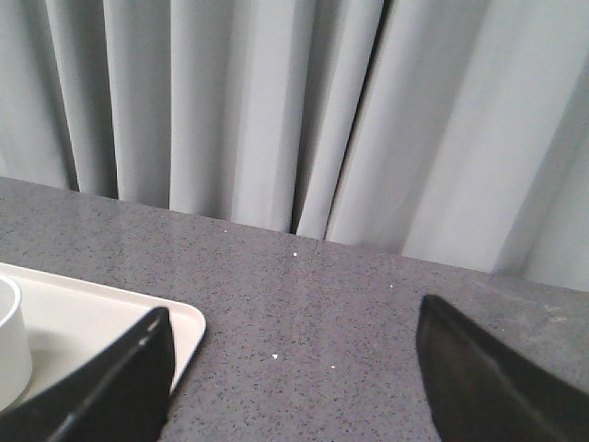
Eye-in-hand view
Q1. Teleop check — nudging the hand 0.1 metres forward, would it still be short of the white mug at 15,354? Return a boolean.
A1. true

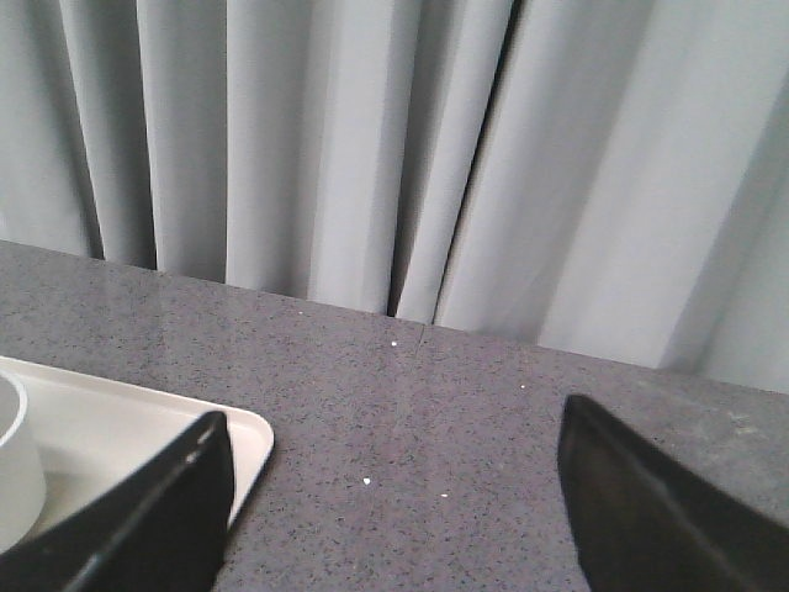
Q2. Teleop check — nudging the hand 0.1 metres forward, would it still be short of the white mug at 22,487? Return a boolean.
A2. true

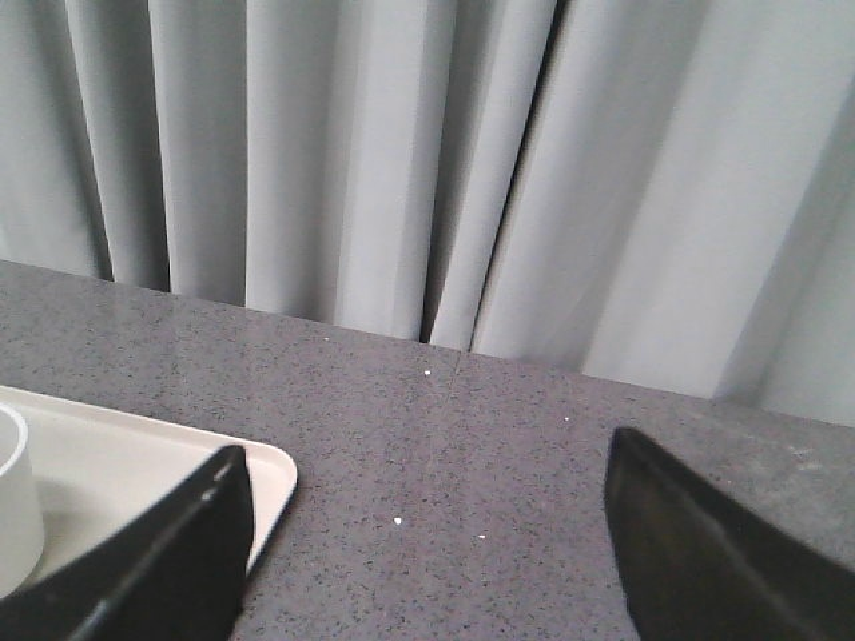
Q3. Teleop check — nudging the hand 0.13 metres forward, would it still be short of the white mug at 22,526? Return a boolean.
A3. true

